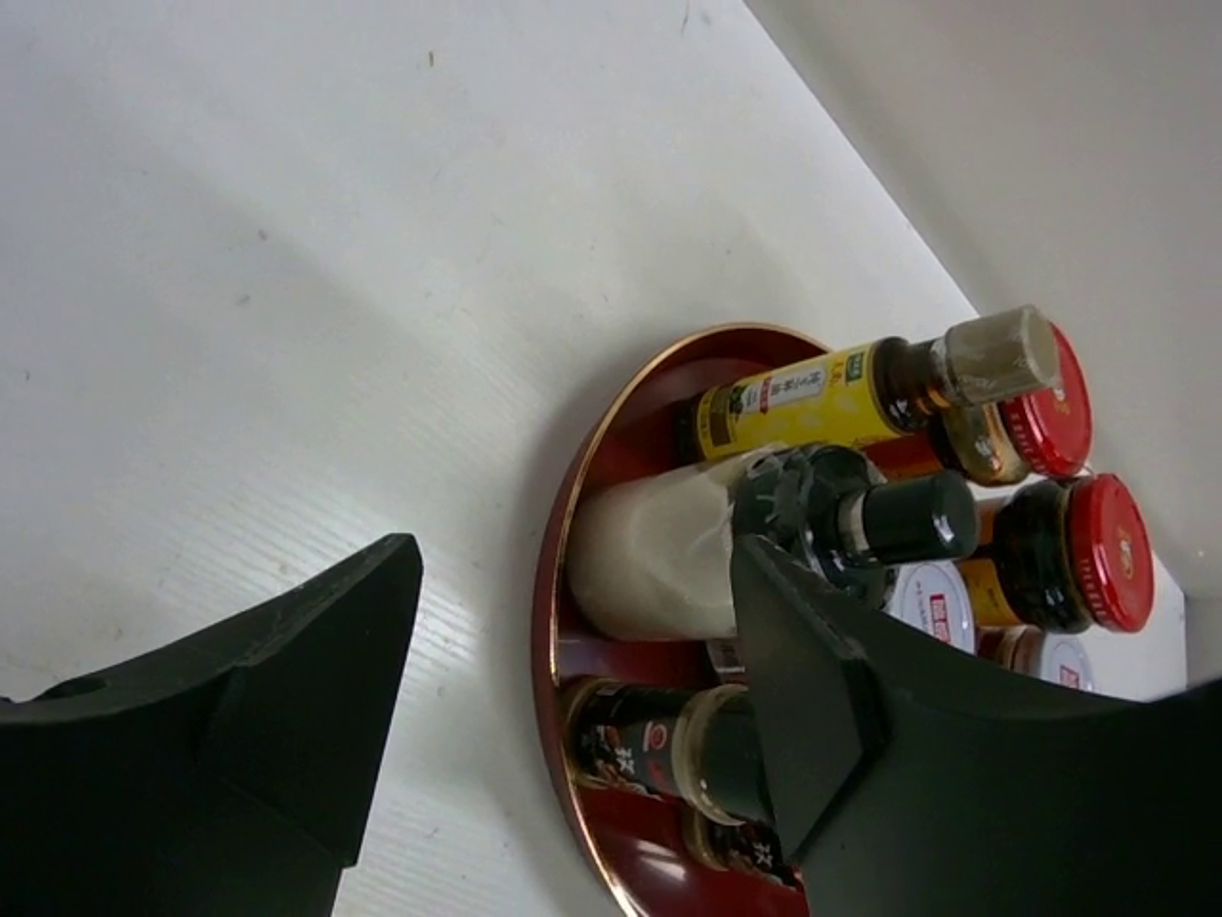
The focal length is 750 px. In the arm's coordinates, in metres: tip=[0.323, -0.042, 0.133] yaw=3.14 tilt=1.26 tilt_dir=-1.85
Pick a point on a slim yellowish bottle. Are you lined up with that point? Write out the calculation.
Slim yellowish bottle: pixel (821, 392)
Spot straight below the gripper: (341, 601)
Offset right in the image ~ 0.143 m
Offset up in the image ~ 0.079 m
Image right, in the arm's axes = (cos(yaw), sin(yaw)) = (cos(3.14), sin(3.14)) = (-1.000, 0.002)
Image up, in the arm's axes = (-sin(yaw), cos(yaw)) = (-0.002, -1.000)
Move = offset right * image right + offset up * image up = 0.143 * (-1.000, 0.002) + 0.079 * (-0.002, -1.000) = (-0.143, -0.079) m
Target = tip + move = (0.323, -0.042) + (-0.143, -0.079) = (0.180, -0.121) m
Distance to move = sqrt((-0.143)**2 + (-0.079)**2) = 0.163 m
Lined up (within 0.02 m)? 0.163 >= 0.02, so no
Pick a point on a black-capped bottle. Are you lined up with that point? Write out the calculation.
Black-capped bottle: pixel (871, 522)
Spot straight below the gripper: (341, 601)
Offset right in the image ~ 0.099 m
Offset up in the image ~ 0.017 m
Image right, in the arm's axes = (cos(yaw), sin(yaw)) = (cos(3.14), sin(3.14)) = (-1.000, 0.002)
Image up, in the arm's axes = (-sin(yaw), cos(yaw)) = (-0.002, -1.000)
Move = offset right * image right + offset up * image up = 0.099 * (-1.000, 0.002) + 0.017 * (-0.002, -1.000) = (-0.099, -0.017) m
Target = tip + move = (0.323, -0.042) + (-0.099, -0.017) = (0.224, -0.059) m
Distance to move = sqrt((-0.099)**2 + (-0.017)**2) = 0.100 m
Lined up (within 0.02 m)? 0.100 >= 0.02, so no
